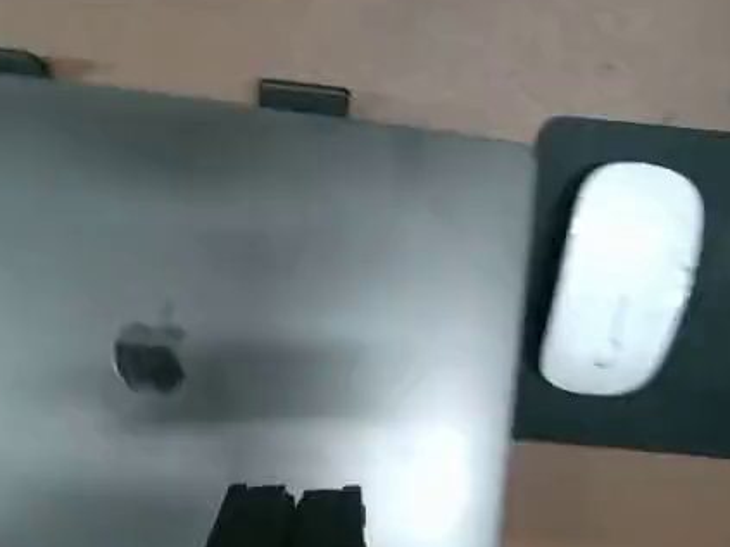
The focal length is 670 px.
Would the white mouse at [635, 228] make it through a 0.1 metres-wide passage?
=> yes
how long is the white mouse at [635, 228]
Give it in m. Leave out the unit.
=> 0.11
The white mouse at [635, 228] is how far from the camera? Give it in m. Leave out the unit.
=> 0.29
